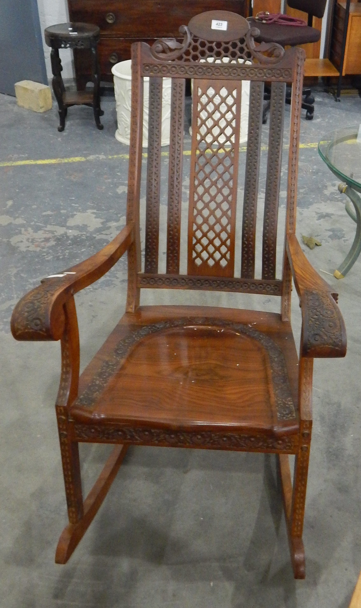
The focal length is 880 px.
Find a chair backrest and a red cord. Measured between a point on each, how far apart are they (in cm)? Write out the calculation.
Chair backrest: at (212, 154), depth: about 234.4 cm
Red cord: at (279, 19), depth: about 386.8 cm
Difference across the image: about 92.7 cm
Depth difference = 386.8 - 234.4 = 152.4 cm
Straight-line distance = sqrt(difference across the image^2 + depth difference^2) = sqrt(92.7^2 + 152.4^2) = 178.4 cm
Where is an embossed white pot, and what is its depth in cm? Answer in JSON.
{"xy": [126, 103], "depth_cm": 370.0}
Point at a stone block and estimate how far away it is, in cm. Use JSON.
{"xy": [33, 96], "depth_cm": 408.7}
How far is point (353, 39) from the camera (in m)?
4.147
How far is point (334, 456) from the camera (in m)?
2.393
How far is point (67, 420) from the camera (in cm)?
208.3
